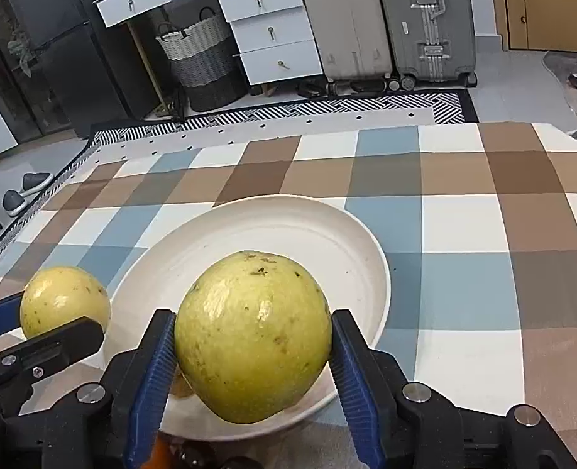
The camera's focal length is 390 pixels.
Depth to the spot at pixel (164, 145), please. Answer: 182.4 centimeters
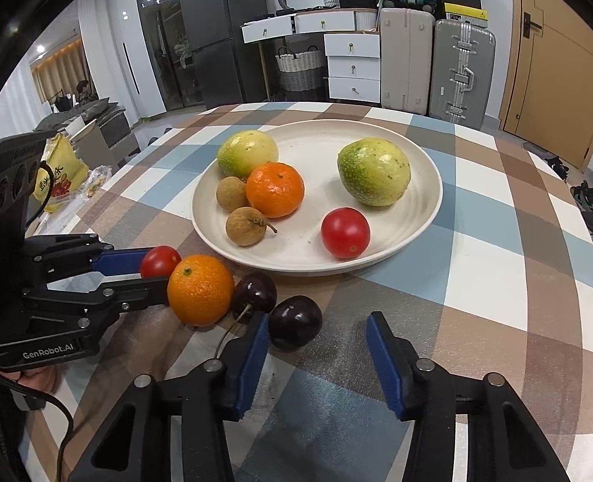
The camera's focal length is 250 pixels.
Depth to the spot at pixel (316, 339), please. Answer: 14.1 centimeters
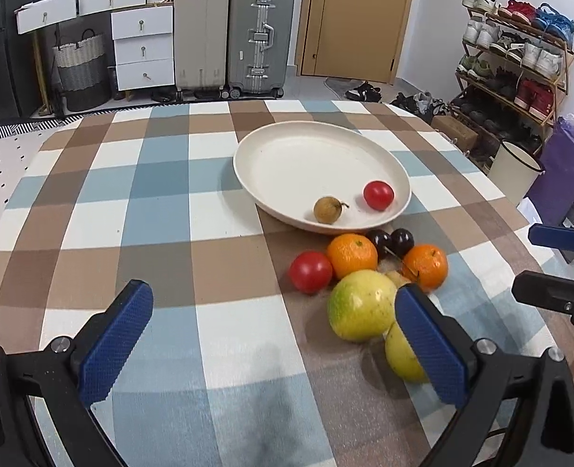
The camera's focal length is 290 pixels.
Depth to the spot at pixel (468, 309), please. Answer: 27.4 centimeters
